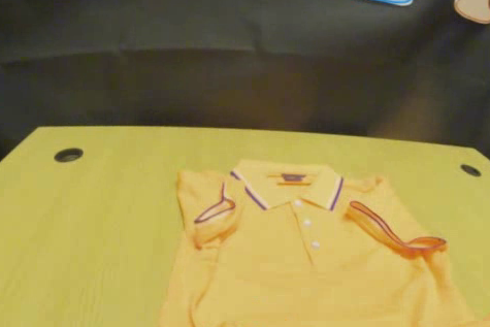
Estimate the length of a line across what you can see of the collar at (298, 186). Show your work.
True size: about 15.9 cm
Endpoints: (244, 183), (342, 190)
Size in pixels = sqrt((342 - 244)^2 + (190 - 183)^2) = 98 px
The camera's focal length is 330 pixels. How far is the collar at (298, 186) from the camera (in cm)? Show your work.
Depth = focal length * true size / size in pixels = 330 * 15.9 / 98 = 53.5 cm
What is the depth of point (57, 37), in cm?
63.5
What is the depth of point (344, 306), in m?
0.318
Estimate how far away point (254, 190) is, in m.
0.509
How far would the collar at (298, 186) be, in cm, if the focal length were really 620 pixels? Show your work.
Depth = focal length * true size / size in pixels = 620 * 15.9 / 98 = 100.6 cm
